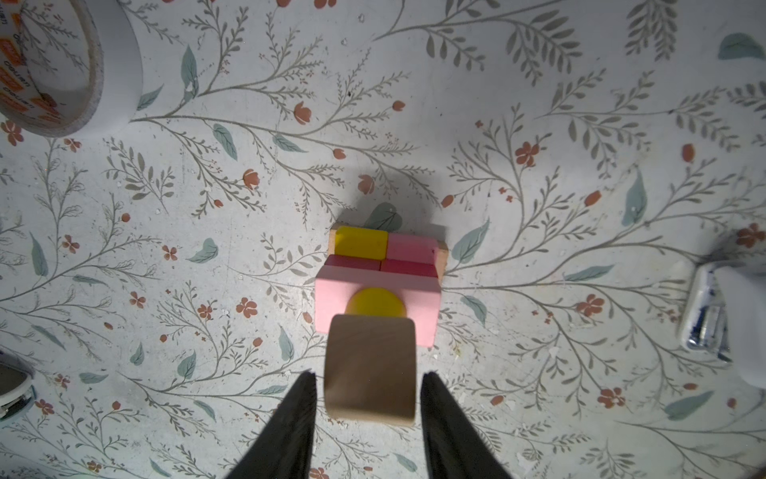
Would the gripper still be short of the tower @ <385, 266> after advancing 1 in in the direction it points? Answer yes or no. Yes.
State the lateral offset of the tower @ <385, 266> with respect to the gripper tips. 1.0 cm right.
